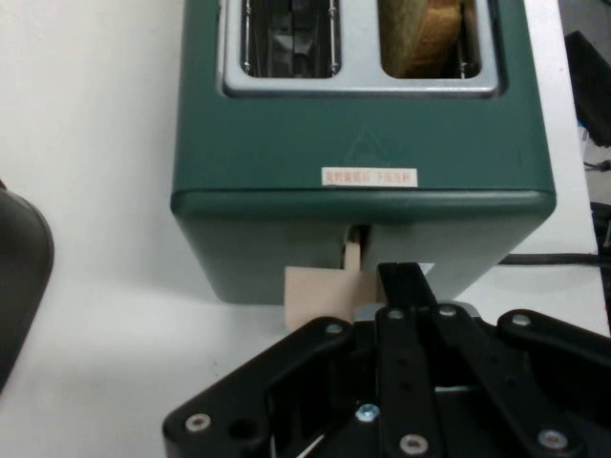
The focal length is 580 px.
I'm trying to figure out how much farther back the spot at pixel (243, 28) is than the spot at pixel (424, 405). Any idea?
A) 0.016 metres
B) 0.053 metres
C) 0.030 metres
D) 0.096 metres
D)
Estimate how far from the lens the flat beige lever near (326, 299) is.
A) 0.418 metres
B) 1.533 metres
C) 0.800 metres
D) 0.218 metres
D)
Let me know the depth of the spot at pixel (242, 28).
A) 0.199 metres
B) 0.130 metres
A)
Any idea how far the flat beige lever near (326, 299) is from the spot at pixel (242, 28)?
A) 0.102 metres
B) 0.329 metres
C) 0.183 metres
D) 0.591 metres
A)
